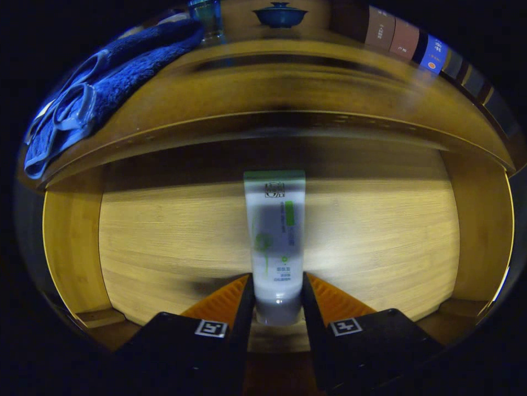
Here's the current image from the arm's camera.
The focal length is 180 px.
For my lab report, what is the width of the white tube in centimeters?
3.0
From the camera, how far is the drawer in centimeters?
12.2
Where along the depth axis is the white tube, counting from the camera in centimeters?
10.3
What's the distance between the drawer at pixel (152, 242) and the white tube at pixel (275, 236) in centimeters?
10.7
